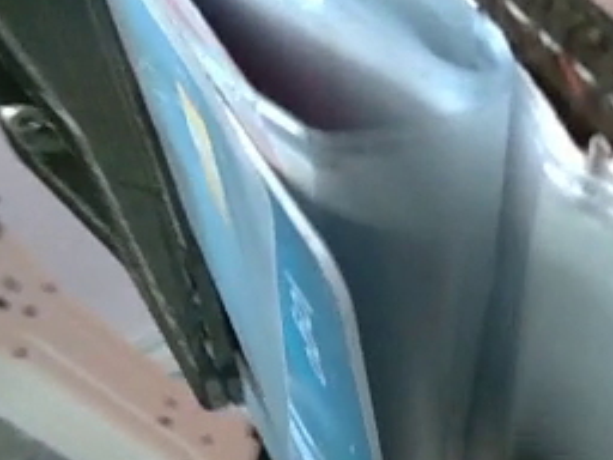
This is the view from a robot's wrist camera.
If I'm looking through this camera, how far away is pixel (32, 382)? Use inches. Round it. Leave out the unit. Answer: 17
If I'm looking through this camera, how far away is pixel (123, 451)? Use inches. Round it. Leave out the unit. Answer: 18
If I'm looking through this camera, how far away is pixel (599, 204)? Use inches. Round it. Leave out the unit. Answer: 2
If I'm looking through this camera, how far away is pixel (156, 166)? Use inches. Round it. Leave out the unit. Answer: 5
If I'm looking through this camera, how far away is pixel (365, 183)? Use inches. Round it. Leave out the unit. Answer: 3
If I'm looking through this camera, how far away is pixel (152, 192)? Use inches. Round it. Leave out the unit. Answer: 5
